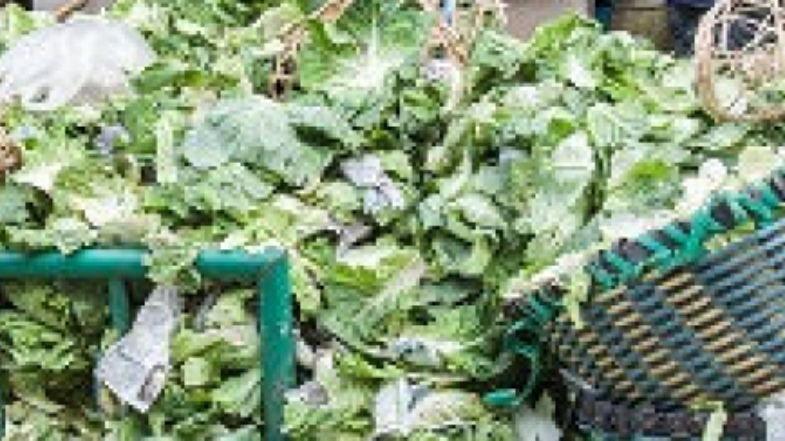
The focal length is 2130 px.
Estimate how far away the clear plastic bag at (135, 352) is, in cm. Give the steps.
Edges: (178, 289), (113, 397)
True size ≈ 27.7 cm
Size in the image = √((178 - 113)² + (397 - 289)²) = 126 px
Distance from the camera = focal length · true size / size in the image = 2130 · 27.7 / 126 = 468.3 cm
